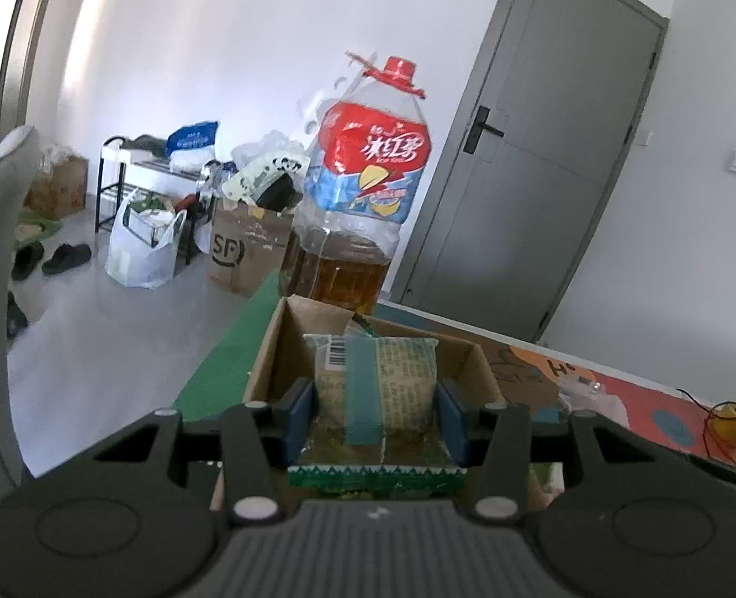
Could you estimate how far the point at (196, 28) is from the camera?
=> 1.547 m from the camera.
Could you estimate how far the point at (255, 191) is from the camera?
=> 1.561 m from the camera.
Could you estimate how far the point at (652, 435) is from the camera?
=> 0.449 m from the camera.
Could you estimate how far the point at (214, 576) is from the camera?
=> 0.043 m from the camera.
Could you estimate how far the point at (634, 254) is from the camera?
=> 1.466 m from the camera.
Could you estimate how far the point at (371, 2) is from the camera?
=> 1.471 m from the camera.
